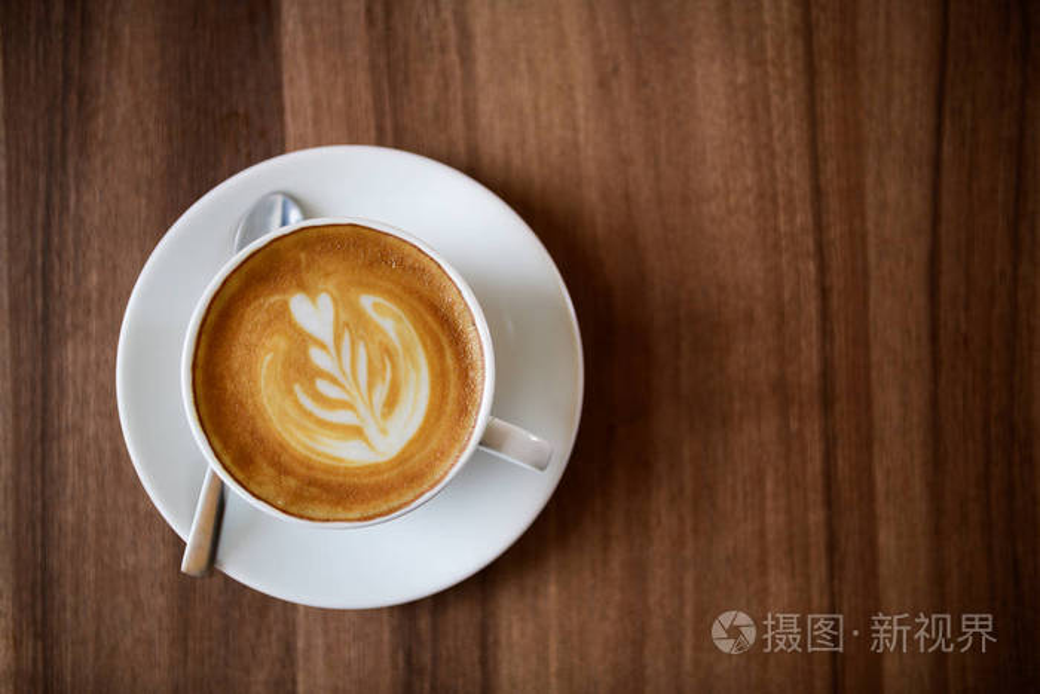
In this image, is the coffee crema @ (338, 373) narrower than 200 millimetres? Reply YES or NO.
YES
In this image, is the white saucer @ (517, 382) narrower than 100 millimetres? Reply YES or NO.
NO
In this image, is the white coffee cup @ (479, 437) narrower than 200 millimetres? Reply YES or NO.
YES
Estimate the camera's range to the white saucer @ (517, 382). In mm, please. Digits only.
301
